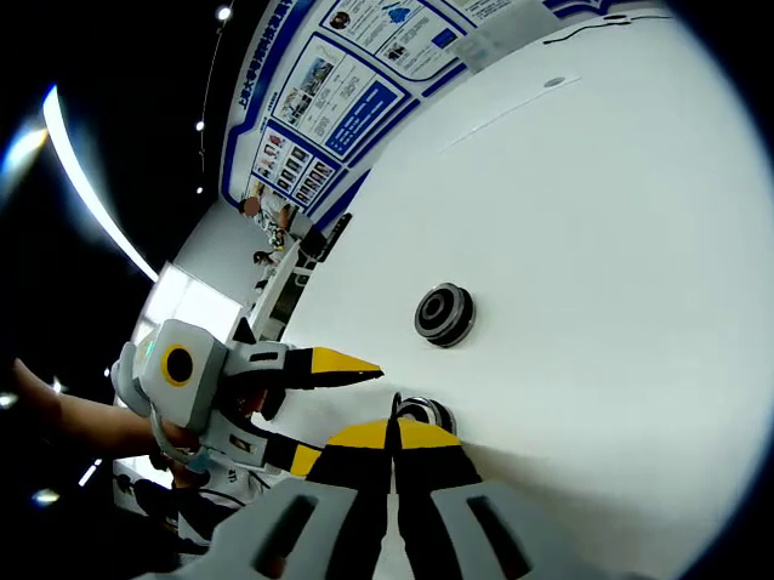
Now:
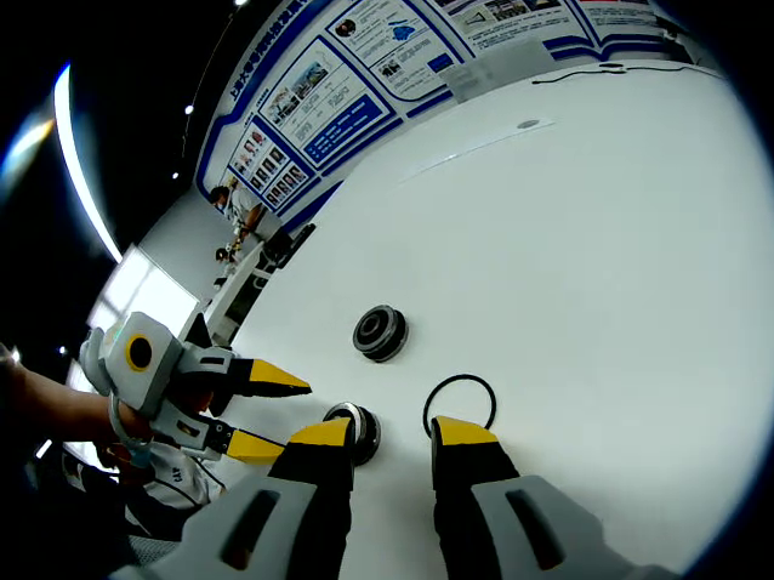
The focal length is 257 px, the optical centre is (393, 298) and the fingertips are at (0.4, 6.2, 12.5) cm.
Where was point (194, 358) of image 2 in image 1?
[242, 357]
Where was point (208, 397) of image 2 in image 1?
[261, 396]
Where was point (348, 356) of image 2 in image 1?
[412, 343]
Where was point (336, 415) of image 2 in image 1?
[406, 411]
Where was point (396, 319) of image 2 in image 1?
[462, 298]
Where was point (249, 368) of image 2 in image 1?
[309, 358]
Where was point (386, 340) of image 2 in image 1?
[454, 322]
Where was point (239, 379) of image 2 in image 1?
[298, 373]
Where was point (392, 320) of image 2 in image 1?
[458, 300]
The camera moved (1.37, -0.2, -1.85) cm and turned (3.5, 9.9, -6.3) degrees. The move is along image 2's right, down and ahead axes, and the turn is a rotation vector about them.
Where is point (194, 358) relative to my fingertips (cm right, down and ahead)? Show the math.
Same point in image 1: (242, 357)
Lens distortion: too large to triangulate
Estimated depth: about 16.4 cm
Right of the camera: about -16.7 cm
Down from the camera: about 5.1 cm
From the fingertips = (right, down, depth) - fingertips = (-16.7, 5.1, 16.4) - (0.4, 6.2, 12.5) = (-17.1, -1.1, 3.9) cm
Would the fingertips close on that exact spot? no
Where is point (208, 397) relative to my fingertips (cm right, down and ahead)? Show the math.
Same point in image 1: (261, 396)
Lens distortion: too large to triangulate
Estimated depth: about 17.3 cm
Right of the camera: about -16.5 cm
Down from the camera: about 8.9 cm
From the fingertips = (right, down, depth) - fingertips = (-16.5, 8.9, 17.3) - (0.4, 6.2, 12.5) = (-16.9, 2.7, 4.8) cm
Would the fingertips close on that exact spot? no
